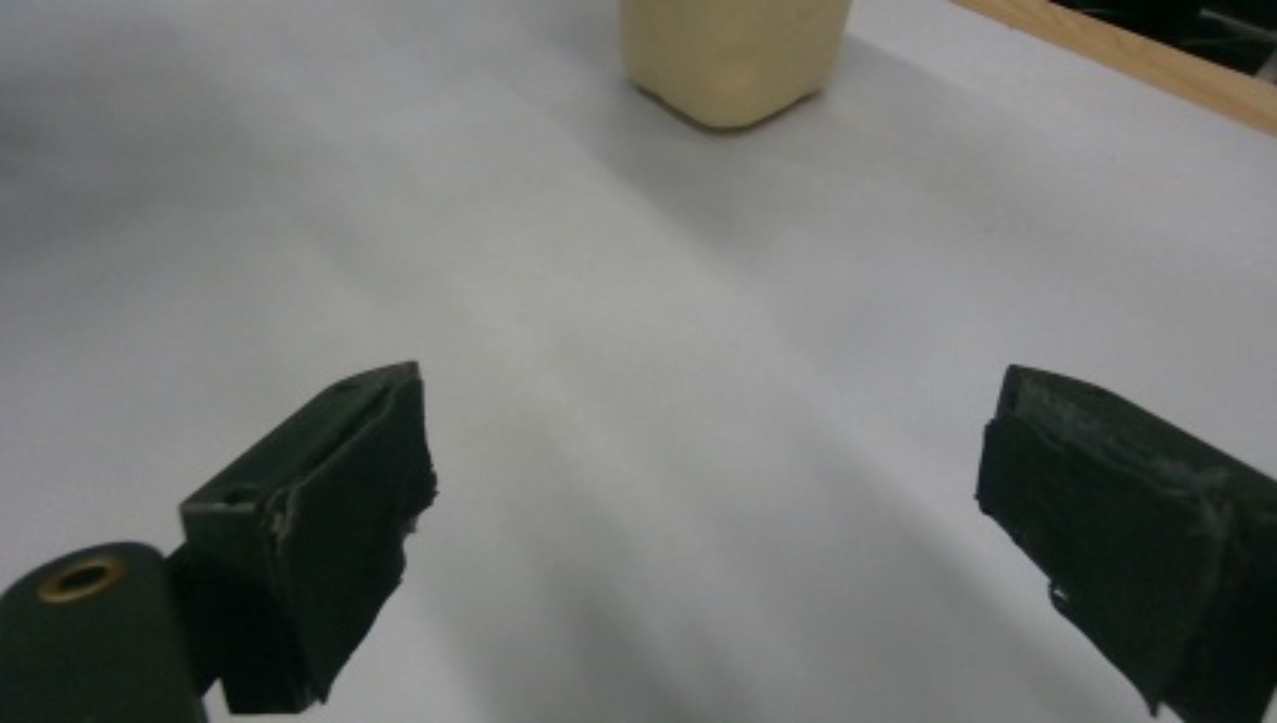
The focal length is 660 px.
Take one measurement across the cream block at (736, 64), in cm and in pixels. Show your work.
Actual size ≈ 9.3 cm
Opposite edges: (627, 64), (832, 64)
Size in the image = 832 − 627 = 205 px
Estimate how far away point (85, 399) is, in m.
0.207
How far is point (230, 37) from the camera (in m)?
0.349
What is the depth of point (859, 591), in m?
0.170
